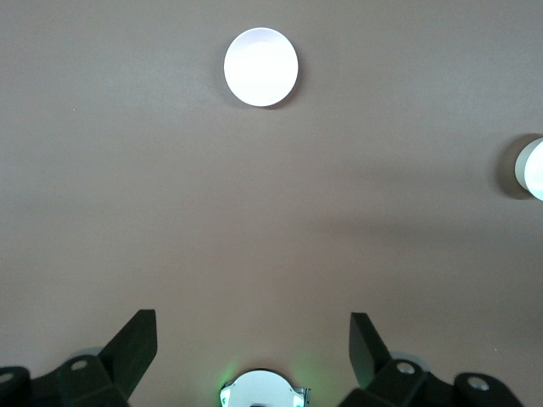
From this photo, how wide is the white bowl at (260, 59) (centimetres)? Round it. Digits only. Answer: 12
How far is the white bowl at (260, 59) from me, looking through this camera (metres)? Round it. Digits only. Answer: 0.56
